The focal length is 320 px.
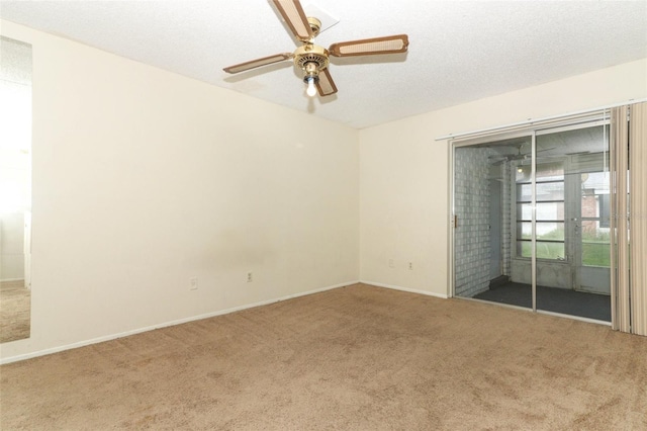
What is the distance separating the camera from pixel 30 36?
2.62 meters

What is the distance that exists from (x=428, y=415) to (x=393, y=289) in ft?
10.5

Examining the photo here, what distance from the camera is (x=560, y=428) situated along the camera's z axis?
5.66 feet

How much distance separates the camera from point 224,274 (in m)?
3.81

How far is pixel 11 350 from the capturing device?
2543mm

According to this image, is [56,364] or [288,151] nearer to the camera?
[56,364]

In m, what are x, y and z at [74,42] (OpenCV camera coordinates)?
(-2.22, -1.53, 2.81)

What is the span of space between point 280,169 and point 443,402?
3.31 m

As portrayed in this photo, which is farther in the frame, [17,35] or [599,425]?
[17,35]

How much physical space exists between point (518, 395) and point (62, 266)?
12.1ft

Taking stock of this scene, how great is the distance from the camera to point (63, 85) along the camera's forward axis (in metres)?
2.78

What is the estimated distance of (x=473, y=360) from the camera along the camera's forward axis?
2.54m

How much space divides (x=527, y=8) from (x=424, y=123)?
7.78ft

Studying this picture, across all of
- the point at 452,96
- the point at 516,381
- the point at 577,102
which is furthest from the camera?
the point at 452,96

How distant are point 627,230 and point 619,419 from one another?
2081 millimetres

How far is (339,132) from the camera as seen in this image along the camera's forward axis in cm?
527

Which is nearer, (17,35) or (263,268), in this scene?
(17,35)

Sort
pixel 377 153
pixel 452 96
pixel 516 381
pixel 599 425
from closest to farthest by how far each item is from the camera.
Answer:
1. pixel 599 425
2. pixel 516 381
3. pixel 452 96
4. pixel 377 153

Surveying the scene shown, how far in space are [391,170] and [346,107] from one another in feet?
4.23

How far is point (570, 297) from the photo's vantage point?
4133 millimetres

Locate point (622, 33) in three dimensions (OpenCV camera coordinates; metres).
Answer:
(2.51, -1.52, 2.66)

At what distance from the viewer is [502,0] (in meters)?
2.28

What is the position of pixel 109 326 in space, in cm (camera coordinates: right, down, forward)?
(-202, 105, 299)
